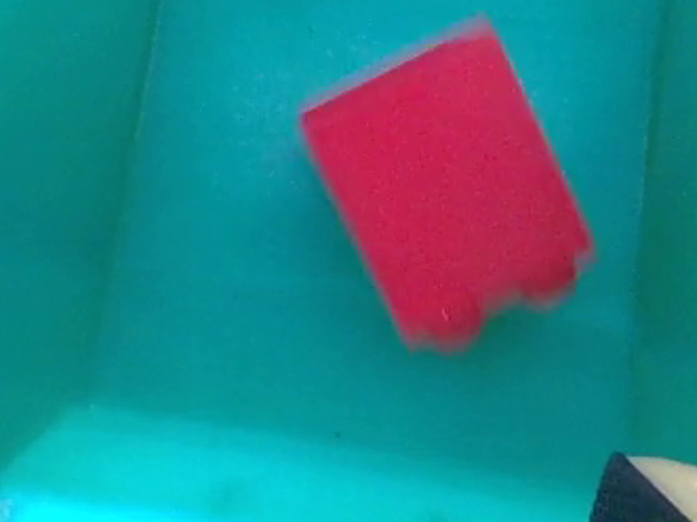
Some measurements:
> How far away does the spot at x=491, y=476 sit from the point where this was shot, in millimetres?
approximately 158 mm
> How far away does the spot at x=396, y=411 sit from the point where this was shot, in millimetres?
approximately 160 mm
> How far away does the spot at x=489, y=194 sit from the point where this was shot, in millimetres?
approximately 129 mm
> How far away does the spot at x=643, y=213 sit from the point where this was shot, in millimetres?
approximately 161 mm
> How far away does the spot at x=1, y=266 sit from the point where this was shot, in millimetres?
approximately 116 mm
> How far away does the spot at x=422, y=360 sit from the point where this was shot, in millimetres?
approximately 161 mm
